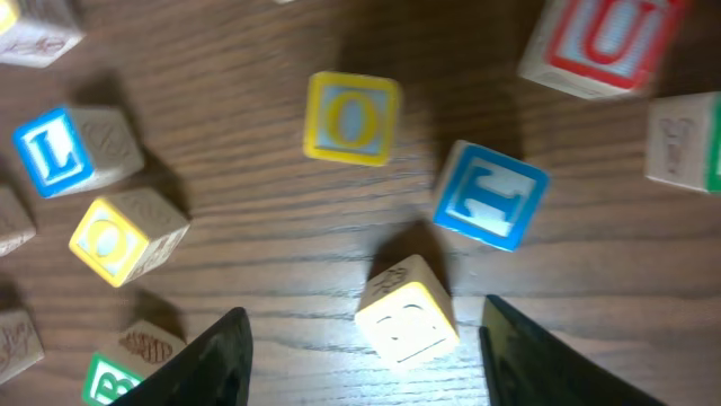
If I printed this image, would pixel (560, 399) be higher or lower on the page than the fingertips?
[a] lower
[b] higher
a
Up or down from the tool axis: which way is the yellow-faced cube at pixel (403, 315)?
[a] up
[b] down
b
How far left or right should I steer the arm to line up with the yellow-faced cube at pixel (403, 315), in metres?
Right 0.018 m.
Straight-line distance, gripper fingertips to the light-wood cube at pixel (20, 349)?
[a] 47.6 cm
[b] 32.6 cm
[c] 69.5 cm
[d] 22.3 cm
d
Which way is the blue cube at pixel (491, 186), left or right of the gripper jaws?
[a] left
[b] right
b
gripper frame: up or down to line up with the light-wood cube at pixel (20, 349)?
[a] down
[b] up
a
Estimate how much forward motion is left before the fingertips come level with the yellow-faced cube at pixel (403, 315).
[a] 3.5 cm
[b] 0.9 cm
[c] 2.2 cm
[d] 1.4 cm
a
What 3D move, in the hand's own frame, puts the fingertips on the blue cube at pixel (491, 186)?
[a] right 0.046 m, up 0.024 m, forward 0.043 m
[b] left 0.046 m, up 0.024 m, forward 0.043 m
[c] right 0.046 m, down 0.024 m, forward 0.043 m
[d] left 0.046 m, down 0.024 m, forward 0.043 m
a
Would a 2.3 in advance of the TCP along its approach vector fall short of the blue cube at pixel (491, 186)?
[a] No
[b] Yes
a
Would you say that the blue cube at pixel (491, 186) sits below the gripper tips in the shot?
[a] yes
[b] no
b
